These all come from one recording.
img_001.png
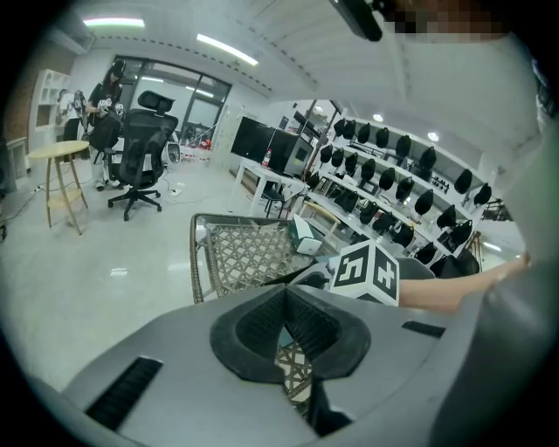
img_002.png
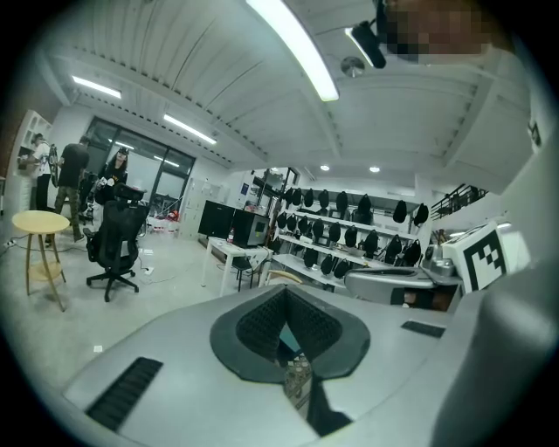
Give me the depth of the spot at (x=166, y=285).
1.30 m
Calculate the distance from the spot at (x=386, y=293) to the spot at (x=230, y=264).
1.54 m
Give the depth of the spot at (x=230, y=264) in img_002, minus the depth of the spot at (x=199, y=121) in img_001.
-1.46 m
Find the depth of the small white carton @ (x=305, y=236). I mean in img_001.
0.48 m
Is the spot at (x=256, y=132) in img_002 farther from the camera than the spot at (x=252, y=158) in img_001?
yes
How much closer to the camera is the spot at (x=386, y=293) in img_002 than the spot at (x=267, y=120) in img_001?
3.53 m
